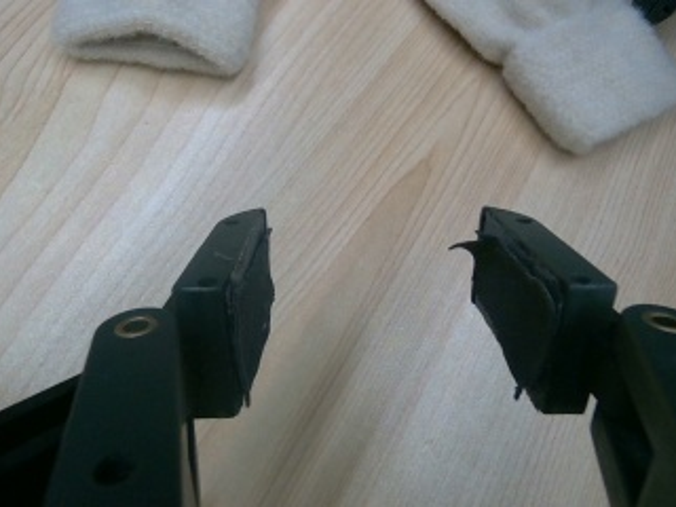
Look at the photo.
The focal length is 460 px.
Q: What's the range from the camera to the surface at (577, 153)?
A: about 19.3cm
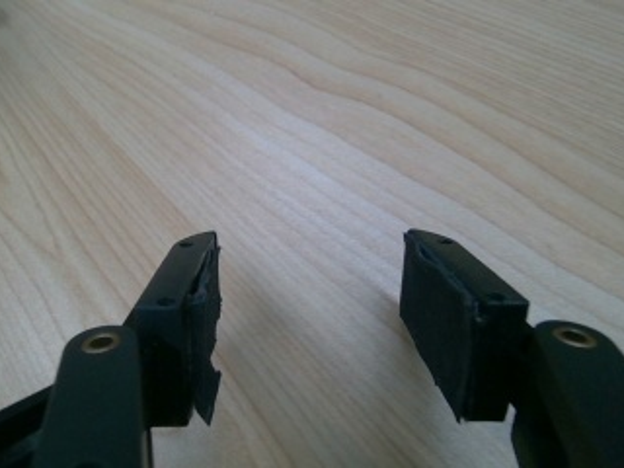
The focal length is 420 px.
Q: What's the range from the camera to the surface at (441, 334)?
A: about 8.0cm
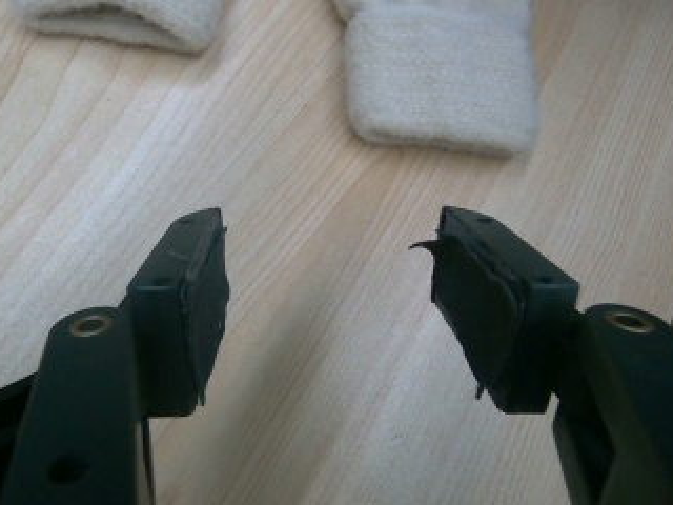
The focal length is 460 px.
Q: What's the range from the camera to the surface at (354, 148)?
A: about 17.4cm
